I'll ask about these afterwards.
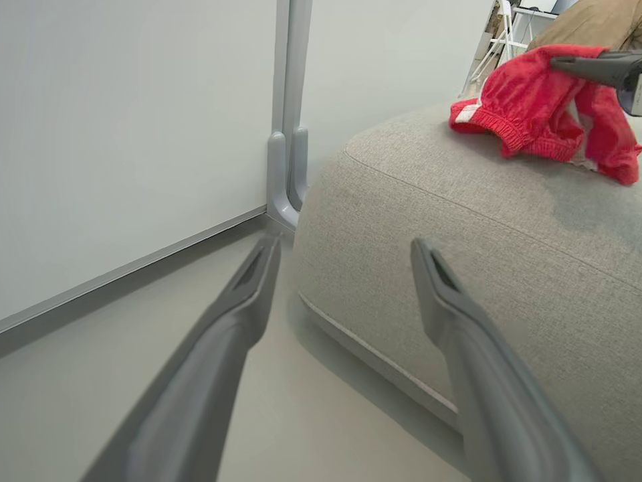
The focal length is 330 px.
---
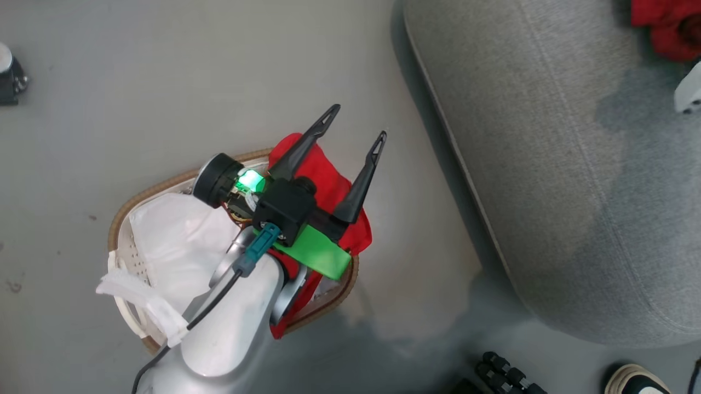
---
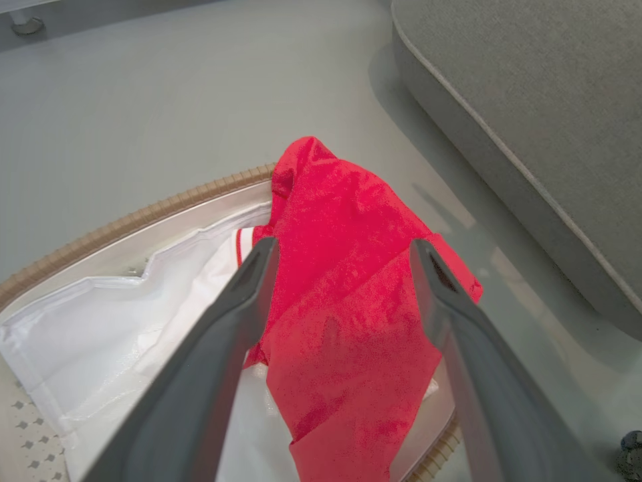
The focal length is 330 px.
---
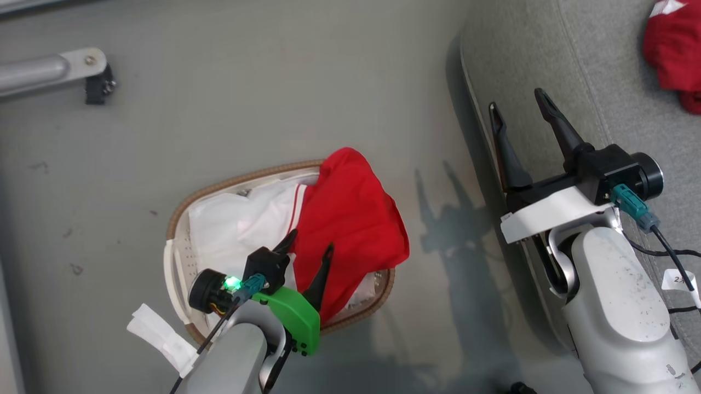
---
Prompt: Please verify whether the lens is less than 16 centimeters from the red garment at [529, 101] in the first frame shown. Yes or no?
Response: No.

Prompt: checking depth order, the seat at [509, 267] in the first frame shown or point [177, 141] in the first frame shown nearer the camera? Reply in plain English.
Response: The seat at [509, 267] in the first frame shown is the nearer one.

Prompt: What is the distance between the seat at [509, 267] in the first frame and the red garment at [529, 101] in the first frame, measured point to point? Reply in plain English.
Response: Estimated: 17.3 centimeters.

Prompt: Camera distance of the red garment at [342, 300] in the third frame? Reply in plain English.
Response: It's 22.5 centimeters away.

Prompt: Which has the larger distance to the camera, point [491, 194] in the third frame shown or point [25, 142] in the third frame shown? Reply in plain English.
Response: Point [491, 194] in the third frame shown is further.

